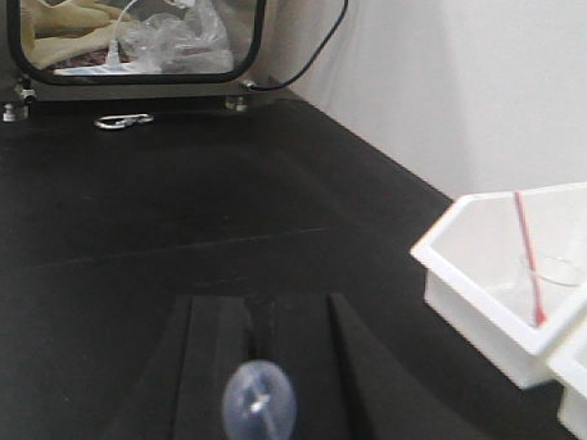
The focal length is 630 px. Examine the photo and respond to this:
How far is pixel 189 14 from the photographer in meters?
0.990

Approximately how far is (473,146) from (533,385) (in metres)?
0.376

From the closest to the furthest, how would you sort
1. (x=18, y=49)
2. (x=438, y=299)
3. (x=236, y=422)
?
(x=236, y=422) → (x=438, y=299) → (x=18, y=49)

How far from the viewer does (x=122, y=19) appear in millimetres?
1028

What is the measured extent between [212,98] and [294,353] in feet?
3.344

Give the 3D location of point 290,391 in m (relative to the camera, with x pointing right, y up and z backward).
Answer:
(0.000, -0.024, -0.091)

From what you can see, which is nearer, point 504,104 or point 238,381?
point 238,381

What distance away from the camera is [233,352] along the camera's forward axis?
0.326 feet

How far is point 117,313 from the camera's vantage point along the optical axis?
0.579 metres

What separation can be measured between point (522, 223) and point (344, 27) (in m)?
0.542

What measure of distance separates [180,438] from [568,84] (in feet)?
2.430

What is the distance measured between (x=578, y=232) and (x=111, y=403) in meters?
0.498

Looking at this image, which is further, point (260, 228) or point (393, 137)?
point (393, 137)

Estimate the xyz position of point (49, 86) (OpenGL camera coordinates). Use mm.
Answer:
(-354, 194, -898)

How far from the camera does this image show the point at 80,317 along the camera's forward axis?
0.566 meters

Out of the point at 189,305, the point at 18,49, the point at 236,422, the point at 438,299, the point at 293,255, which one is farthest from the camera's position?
the point at 18,49

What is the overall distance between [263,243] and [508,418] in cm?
31.7

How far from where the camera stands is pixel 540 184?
0.773 m

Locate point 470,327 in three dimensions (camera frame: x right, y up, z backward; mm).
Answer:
(161, -98, -601)

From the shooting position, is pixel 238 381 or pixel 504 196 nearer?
pixel 238 381

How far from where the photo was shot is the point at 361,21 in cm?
102.7

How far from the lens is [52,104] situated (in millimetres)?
993

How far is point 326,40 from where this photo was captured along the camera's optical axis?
1.108 metres
